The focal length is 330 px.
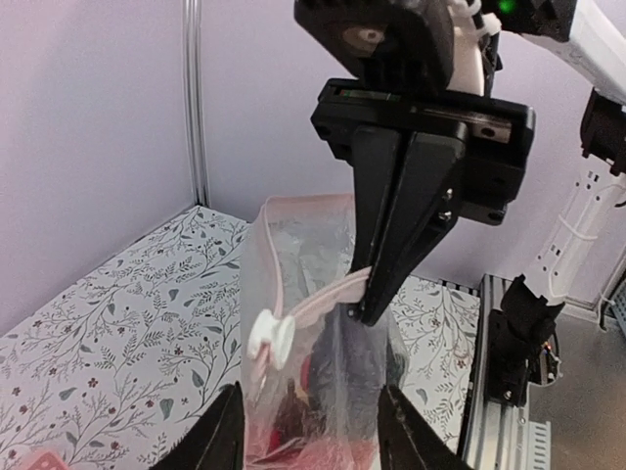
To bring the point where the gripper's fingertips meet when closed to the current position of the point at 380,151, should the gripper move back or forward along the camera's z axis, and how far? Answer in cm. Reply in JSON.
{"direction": "forward", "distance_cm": 3.4}

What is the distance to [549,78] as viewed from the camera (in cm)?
42.2

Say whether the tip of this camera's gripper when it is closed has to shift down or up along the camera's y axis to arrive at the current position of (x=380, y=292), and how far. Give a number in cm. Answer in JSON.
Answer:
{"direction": "up", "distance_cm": 2.8}

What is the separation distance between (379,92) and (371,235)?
65mm

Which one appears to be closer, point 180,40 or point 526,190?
point 526,190

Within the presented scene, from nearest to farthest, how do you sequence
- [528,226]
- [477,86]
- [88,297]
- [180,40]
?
1. [477,86]
2. [88,297]
3. [528,226]
4. [180,40]

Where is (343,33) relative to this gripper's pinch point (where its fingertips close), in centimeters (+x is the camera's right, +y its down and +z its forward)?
(0.9, -10.4, -1.6)

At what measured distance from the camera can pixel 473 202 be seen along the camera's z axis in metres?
0.15

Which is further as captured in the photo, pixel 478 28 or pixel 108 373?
pixel 108 373

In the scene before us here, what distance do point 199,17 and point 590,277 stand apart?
3.401 ft

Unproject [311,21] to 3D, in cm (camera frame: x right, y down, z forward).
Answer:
(0.0, -5.4, 7.4)

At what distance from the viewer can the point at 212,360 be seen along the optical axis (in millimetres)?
444

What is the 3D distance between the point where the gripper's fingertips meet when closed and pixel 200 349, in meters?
0.42

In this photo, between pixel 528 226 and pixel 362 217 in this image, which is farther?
pixel 528 226

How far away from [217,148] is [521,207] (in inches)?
27.32

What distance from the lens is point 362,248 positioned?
130 millimetres

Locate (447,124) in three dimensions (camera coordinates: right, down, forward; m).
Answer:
(0.053, -0.041, 0.118)

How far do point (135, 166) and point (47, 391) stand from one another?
1.588 feet

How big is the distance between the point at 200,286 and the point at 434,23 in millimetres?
580

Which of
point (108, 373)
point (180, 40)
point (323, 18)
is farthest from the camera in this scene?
point (180, 40)

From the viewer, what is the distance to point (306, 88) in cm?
62.6

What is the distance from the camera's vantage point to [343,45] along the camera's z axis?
3.31 inches

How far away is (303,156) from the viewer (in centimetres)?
69.9

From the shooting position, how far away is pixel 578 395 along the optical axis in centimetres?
37.3

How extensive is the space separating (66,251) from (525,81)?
0.90 m

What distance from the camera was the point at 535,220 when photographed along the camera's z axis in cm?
55.0

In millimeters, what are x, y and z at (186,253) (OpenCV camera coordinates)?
(-256, 45, 656)
